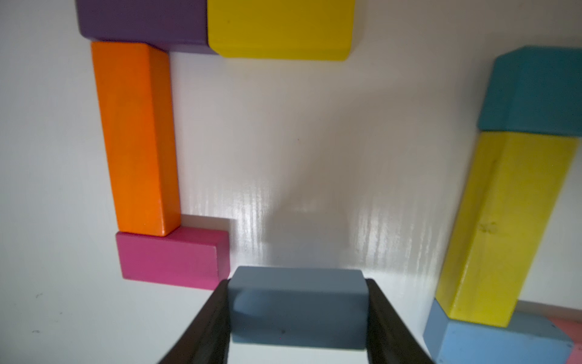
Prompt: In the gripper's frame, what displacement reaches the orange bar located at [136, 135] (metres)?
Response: 0.081 m to the left, 0.060 m up, 0.039 m forward

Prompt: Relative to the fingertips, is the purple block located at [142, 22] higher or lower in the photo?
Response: higher

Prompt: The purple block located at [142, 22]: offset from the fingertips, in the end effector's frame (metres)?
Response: 0.071 m to the left, 0.107 m up, 0.051 m forward

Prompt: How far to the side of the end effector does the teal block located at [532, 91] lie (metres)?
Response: 0.098 m to the right

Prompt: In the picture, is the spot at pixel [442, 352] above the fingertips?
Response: no

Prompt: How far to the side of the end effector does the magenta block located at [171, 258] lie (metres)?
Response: 0.072 m to the left

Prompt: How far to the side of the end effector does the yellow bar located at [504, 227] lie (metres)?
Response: 0.100 m to the right

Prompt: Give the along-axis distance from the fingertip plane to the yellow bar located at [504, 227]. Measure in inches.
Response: 0.6 in

